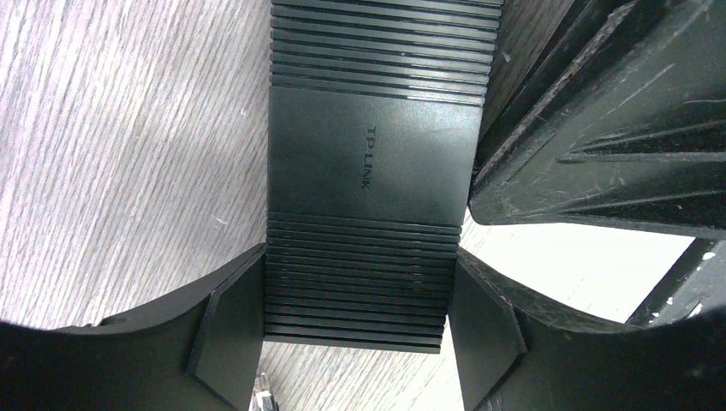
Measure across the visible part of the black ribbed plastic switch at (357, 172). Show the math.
True span ≈ 6.3 cm
Opposite edges: (269, 170), (470, 176)
Span in pixels = √((470 - 269)² + (176 - 170)²) = 201 px
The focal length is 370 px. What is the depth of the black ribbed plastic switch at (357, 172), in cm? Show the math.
Distance = focal length × true span / span in pixels = 370 × 6.3 / 201 = 11.6 cm
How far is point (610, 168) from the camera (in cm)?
9.9
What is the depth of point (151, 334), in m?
0.064
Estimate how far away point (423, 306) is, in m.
0.130
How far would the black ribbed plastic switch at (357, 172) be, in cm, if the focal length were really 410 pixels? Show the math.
Distance = focal length × true span / span in pixels = 410 × 6.3 / 201 = 12.9 cm
